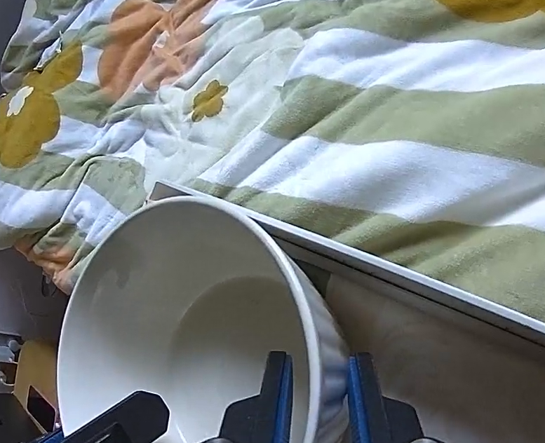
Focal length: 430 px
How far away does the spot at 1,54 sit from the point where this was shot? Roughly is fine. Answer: approx. 83 cm
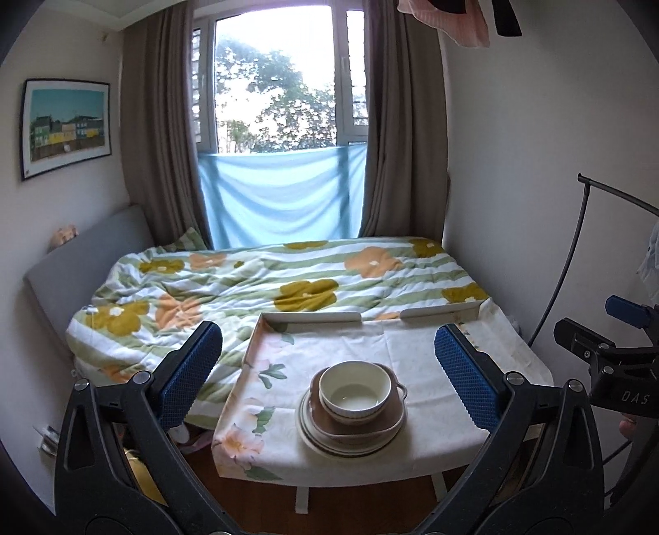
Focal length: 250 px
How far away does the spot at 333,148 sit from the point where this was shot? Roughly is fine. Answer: approx. 157 cm
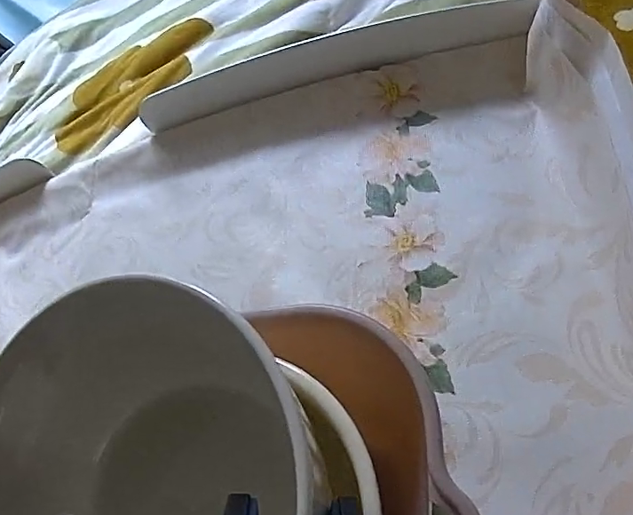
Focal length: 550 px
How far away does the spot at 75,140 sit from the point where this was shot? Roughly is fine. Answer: approx. 77 cm
